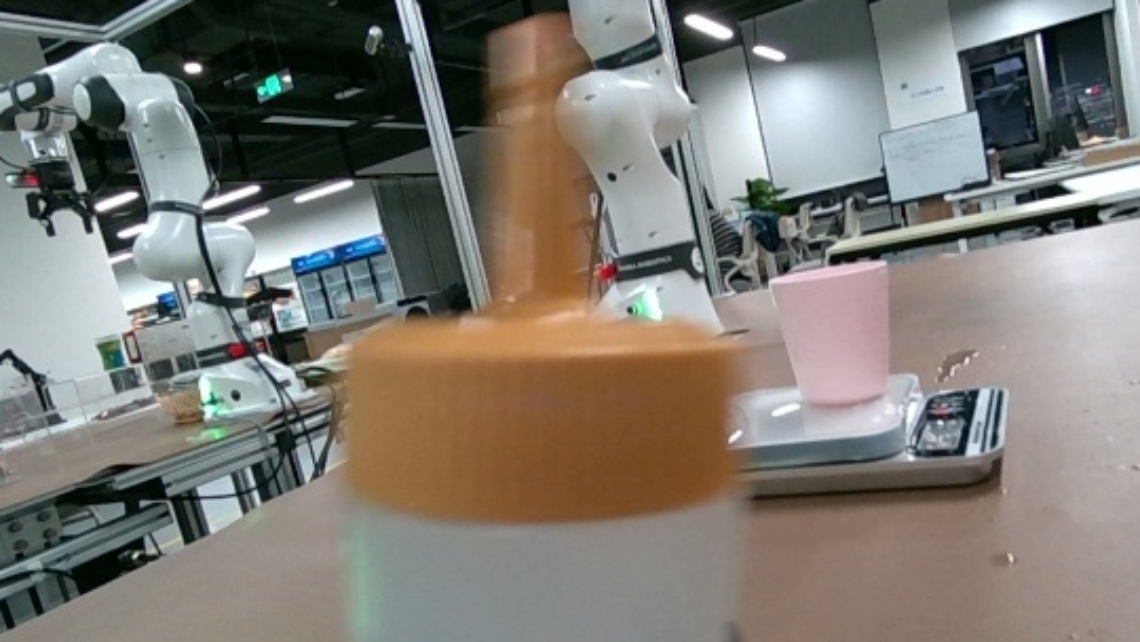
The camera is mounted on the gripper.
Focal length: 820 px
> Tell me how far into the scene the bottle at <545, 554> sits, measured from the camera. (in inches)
3.6 in
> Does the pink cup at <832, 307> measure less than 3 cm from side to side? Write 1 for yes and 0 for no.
0
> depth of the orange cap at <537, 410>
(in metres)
0.089 m
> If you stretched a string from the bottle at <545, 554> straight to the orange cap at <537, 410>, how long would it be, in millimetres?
16 mm
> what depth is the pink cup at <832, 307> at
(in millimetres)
504 mm
